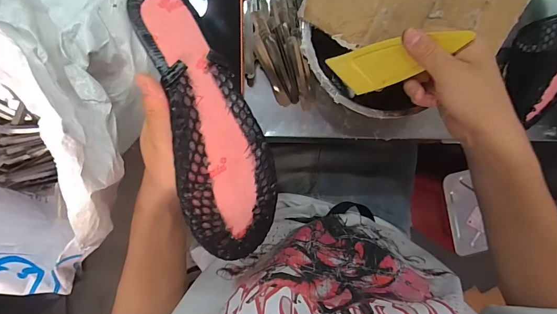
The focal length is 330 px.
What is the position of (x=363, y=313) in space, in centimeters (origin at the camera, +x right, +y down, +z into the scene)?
(6.9, 12.8, 27.2)

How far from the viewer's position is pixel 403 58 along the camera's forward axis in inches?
13.02

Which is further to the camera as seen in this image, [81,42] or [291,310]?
[81,42]

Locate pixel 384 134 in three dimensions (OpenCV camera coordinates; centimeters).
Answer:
(14.2, -3.0, 44.7)

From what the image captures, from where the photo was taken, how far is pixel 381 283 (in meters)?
0.347

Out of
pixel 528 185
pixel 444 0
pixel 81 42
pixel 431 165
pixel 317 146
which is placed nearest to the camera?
pixel 528 185

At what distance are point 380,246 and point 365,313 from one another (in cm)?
13.2

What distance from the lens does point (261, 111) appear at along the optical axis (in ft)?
1.442

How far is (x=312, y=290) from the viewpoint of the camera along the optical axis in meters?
0.312

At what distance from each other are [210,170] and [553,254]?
335 mm

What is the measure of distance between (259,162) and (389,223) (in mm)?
374

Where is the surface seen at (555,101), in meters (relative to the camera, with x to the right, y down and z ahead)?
(0.362, -0.072, 0.438)

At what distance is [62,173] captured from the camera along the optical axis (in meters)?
0.232

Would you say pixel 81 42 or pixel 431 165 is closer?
pixel 81 42

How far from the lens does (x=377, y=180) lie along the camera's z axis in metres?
0.581

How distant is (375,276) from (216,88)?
25.7cm

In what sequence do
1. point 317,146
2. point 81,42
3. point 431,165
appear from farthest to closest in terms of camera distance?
point 431,165 → point 317,146 → point 81,42

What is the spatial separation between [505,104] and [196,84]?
26.2 centimetres

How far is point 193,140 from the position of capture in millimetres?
258

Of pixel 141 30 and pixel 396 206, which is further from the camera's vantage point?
pixel 396 206

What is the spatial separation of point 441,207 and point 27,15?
94.1cm

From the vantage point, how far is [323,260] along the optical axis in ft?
1.237

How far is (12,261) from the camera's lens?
384 millimetres
